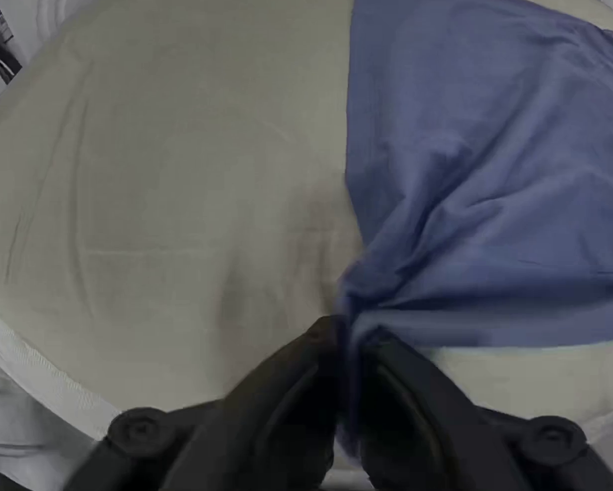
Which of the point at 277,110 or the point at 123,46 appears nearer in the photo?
the point at 277,110

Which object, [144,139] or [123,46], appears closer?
[144,139]

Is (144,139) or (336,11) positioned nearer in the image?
(144,139)

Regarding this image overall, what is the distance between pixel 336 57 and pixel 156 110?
0.519 feet

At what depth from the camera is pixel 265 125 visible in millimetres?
181

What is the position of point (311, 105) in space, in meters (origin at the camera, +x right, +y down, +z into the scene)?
(0.002, -0.098, 0.183)

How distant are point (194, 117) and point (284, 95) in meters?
0.07

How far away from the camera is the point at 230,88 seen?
0.19 m

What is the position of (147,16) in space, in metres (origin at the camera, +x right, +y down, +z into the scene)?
(-0.261, -0.325, 0.289)

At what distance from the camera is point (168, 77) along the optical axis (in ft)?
0.69

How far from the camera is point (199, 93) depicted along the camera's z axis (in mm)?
197

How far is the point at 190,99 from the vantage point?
0.645 ft

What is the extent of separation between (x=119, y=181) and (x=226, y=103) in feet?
0.33

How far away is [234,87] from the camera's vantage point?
194 millimetres

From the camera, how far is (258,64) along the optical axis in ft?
0.66

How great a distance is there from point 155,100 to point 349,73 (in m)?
0.17

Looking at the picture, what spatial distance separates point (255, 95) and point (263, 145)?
0.05m

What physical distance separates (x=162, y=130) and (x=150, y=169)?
0.03 m

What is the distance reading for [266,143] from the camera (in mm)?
178

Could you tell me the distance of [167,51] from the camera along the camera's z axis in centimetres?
23.1

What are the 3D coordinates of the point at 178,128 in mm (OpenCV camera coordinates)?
(-99, -83, 188)
